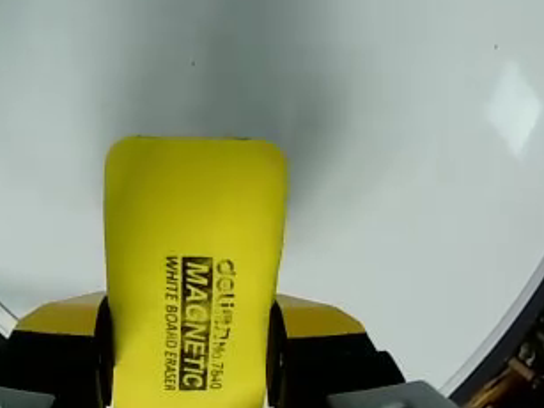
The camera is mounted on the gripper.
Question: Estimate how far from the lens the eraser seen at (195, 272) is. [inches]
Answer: 3.5 in

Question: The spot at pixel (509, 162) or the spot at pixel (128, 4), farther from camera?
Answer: the spot at pixel (509, 162)

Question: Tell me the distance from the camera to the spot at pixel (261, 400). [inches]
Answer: 3.9 in

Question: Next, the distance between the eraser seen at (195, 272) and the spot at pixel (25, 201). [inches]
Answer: 4.5 in

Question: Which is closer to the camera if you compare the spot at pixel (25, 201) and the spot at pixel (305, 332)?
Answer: the spot at pixel (305, 332)

